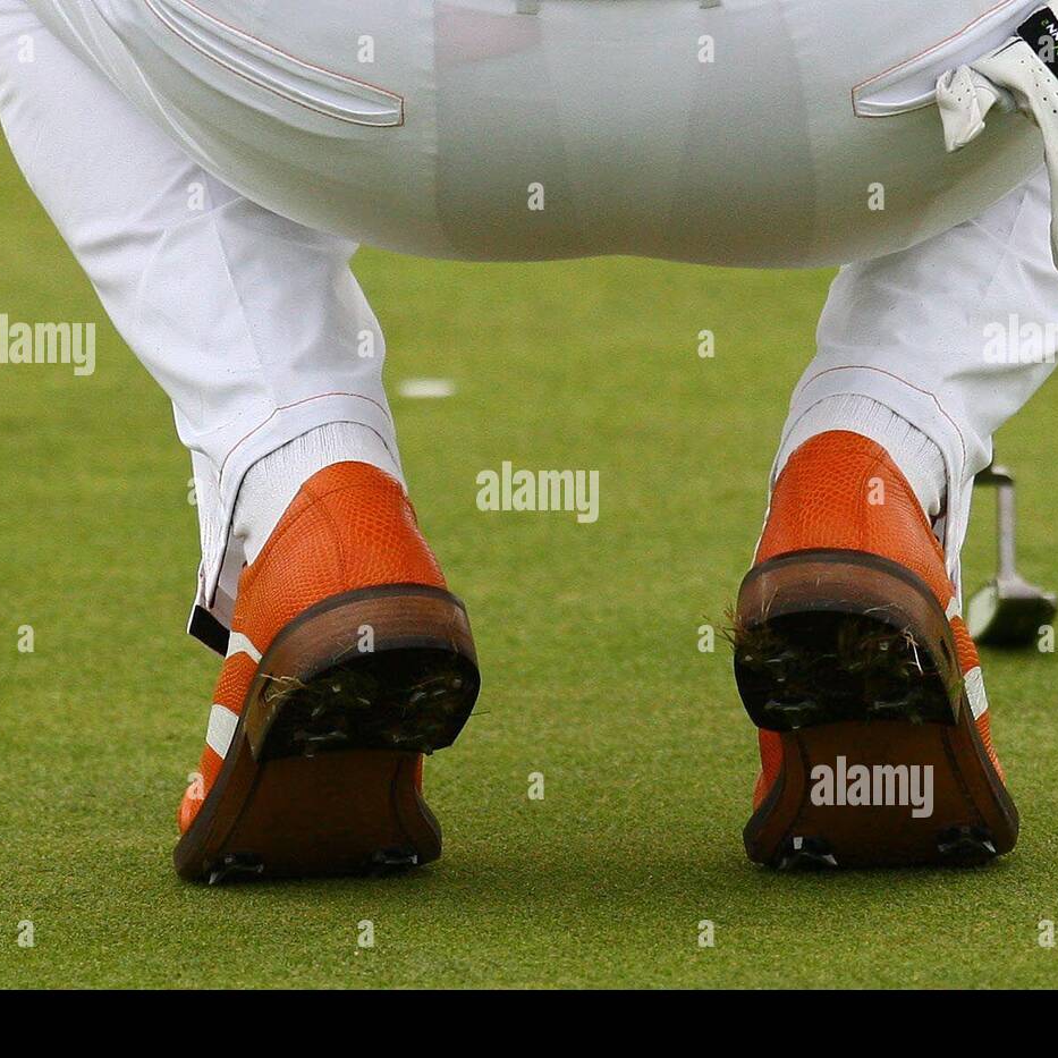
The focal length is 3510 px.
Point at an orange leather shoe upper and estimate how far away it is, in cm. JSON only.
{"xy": [861, 521], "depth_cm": 118.6}
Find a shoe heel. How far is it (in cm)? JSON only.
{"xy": [366, 676], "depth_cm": 116.5}
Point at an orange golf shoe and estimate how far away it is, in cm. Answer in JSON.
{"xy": [863, 677], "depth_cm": 118.3}
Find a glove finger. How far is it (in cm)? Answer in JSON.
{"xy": [1054, 134], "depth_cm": 110.6}
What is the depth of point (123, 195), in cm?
122.8
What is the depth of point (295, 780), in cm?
121.9
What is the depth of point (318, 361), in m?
1.219
